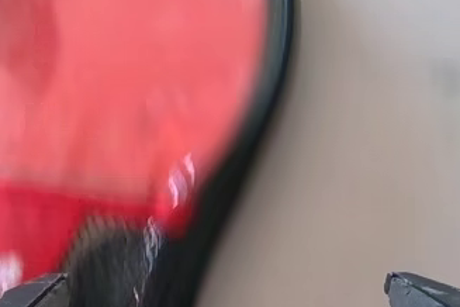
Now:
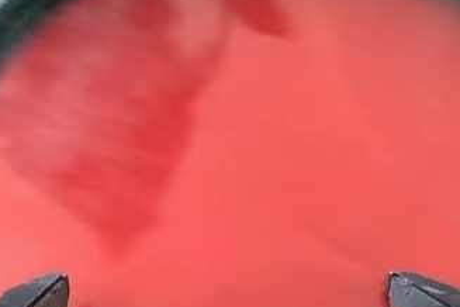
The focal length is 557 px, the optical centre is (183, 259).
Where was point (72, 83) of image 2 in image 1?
[16, 21]
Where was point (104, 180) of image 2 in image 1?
[48, 64]
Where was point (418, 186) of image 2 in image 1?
[216, 2]
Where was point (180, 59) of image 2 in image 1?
out of view
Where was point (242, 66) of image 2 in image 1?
out of view
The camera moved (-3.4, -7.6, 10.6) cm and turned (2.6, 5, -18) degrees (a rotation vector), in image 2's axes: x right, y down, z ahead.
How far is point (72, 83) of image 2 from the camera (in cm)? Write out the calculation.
Match in image 1: (16, 21)
Lens distortion: small
Without the rotation = (16, 21) rotated by (-2.6, -5, 18) degrees = (46, -3)
Parallax in y = -3 − 83 = -86 px
Pixels from centre = -3 − 259 = -262 px
Depth = (focal length × move down − pixels from centre × move ahead) / parallax = (557 × (-7.6) − (-262) × 10.6) / (-86) = (-4233.2 − (-2777.2)) / (-86) = -1456 / (-86) = 16.9 cm
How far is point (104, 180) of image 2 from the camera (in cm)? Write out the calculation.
Match in image 1: (48, 64)
Lens distortion: small
Without the rotation = (48, 64) rotated by (-2.6, -5, 18) degrees = (63, 48)
Parallax in y = 48 − 180 = -132 px
Pixels from centre = 48 − 259 = -211 px
Depth = (focal length × move down − pixels from centre × move ahead) / parallax = (557 × (-7.6) − (-211) × 10.6) / (-132) = (-4233.2 − (-2236.6)) / (-132) = -1996.6 / (-132) = 15.1 cm
